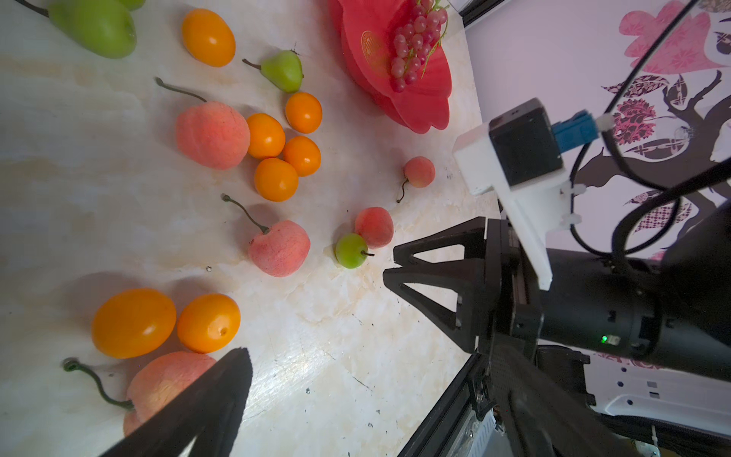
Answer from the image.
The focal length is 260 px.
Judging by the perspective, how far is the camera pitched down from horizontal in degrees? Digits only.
44

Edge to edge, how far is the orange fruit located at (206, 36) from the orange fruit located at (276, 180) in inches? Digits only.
3

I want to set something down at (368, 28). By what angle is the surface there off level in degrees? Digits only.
1

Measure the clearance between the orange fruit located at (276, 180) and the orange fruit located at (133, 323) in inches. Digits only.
3

